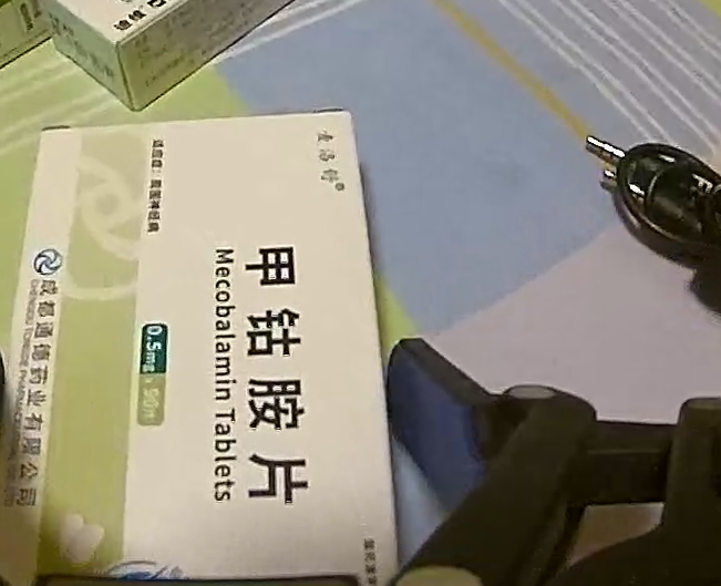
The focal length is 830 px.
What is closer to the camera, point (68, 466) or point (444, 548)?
point (444, 548)

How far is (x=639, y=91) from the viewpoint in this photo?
21.7cm

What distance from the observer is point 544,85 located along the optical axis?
0.710ft

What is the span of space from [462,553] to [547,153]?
5.92 inches

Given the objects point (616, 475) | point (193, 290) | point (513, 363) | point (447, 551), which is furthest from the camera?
point (513, 363)

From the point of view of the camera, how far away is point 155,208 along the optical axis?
0.156 m

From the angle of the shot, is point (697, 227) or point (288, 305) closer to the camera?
point (288, 305)

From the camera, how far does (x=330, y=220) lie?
158mm

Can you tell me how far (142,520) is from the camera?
0.128m

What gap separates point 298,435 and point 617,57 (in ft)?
0.489

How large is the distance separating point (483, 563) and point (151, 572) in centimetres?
7.2

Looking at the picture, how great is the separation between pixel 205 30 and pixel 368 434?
0.122 metres

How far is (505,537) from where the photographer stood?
0.074 metres

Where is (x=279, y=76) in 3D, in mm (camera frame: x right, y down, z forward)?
(-21, -57, 214)

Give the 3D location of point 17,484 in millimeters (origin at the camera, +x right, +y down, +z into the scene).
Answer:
(-56, 34, 128)

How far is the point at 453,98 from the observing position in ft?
0.697

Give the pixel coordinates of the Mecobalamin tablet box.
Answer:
(206, 332)

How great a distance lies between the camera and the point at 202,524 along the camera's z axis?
12.9 centimetres
